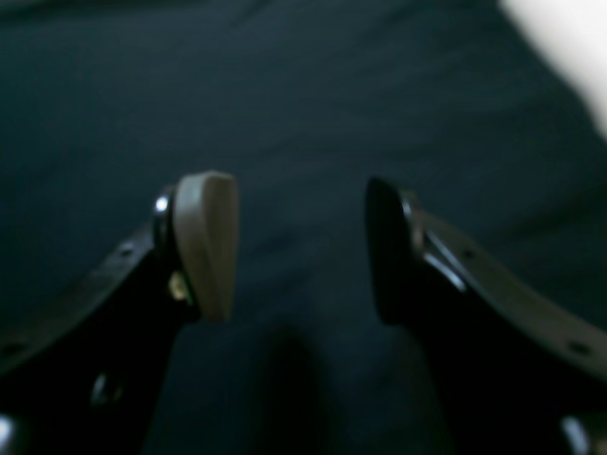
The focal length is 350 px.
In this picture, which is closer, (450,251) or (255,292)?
(450,251)

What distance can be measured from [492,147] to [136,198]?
180 millimetres

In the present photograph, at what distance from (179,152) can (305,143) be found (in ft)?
0.216

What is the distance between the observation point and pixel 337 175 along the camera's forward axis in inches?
6.75

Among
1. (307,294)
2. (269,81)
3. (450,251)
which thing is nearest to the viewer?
(450,251)

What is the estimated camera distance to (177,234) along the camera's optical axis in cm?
8.1

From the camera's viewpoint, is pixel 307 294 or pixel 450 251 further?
pixel 307 294

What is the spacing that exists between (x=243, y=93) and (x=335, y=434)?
175mm

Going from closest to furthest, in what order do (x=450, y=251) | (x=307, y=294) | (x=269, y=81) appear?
1. (x=450, y=251)
2. (x=307, y=294)
3. (x=269, y=81)

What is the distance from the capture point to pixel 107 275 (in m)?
0.071

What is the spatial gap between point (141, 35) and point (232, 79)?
0.079 meters

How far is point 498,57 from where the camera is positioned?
21.1 cm

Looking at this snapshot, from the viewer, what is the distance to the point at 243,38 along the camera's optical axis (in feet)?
0.733

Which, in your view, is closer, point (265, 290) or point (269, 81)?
point (265, 290)

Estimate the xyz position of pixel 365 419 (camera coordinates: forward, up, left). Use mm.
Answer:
(121, -67, -22)

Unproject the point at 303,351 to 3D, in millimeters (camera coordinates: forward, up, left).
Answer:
(132, -47, 0)

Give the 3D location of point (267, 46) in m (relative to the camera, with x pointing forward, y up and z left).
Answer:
(0.219, 0.115, 0.023)

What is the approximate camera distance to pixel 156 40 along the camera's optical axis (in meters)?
0.224

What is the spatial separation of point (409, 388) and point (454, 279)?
72 mm

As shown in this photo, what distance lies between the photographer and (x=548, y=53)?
218 millimetres

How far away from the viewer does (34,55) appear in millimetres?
219

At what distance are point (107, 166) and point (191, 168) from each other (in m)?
0.044

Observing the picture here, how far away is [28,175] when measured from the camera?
0.572ft
